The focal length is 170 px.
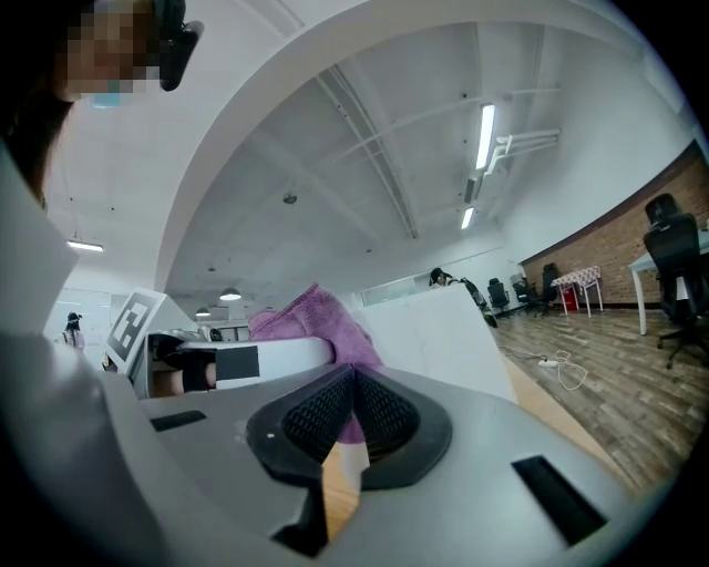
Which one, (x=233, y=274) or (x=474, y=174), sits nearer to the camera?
(x=474, y=174)

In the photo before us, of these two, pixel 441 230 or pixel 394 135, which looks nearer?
pixel 394 135

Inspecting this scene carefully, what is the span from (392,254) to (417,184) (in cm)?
322.0

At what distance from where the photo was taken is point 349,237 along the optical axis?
5.162 metres

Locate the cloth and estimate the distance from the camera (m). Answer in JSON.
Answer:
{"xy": [315, 321], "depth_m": 0.138}

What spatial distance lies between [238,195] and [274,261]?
299.1 centimetres

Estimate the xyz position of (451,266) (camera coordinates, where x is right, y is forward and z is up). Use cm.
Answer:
(346.1, 538.4, 55.1)

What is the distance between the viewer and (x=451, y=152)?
2378 millimetres

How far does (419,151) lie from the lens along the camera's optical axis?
239.0 centimetres

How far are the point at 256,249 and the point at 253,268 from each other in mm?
1063

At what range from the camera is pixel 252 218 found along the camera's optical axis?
10.836 feet

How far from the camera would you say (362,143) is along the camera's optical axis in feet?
5.540

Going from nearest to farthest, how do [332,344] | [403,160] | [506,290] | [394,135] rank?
[332,344], [394,135], [403,160], [506,290]

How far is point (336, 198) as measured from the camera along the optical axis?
3.381 meters

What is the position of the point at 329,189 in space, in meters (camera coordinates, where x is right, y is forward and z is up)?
(-0.484, 3.114, 1.869)

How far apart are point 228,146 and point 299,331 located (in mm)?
1222

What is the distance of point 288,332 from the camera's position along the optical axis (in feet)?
0.444

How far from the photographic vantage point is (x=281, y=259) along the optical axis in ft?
17.812

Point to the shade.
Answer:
(442, 333)
